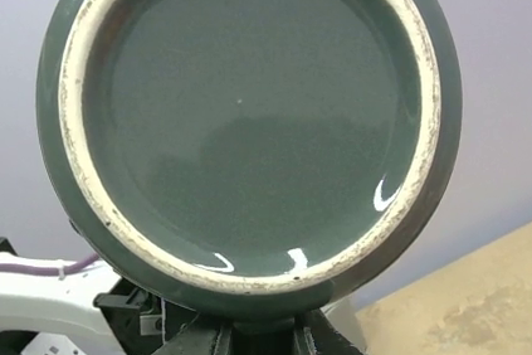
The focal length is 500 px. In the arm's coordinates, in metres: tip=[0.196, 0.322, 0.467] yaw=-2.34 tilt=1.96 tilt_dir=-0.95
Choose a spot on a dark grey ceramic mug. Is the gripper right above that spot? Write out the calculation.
Dark grey ceramic mug: at (249, 83)
Where the gripper would land: below the image
Gap right in the image: about 0.026 m
Gap up in the image: about -0.034 m (measured in the arm's xy plane; from this camera angle, the point appears above the landing spot)
Image right, in the arm's axes = (cos(yaw), sin(yaw)) = (cos(-2.34), sin(-2.34)) = (-0.696, -0.718)
Image up, in the arm's axes = (-sin(yaw), cos(yaw)) = (0.718, -0.696)
Move = gap right * image right + gap up * image up = 0.026 * (-0.696, -0.718) + (-0.034) * (0.718, -0.696) = (-0.043, 0.005) m
New position = tip + move = (0.196, 0.322) + (-0.043, 0.005) = (0.153, 0.327) m
Distance to move = sqrt((-0.043)^2 + 0.005^2) = 0.043 m
Lined up (within 0.02 m)? 0.043 >= 0.02, so no
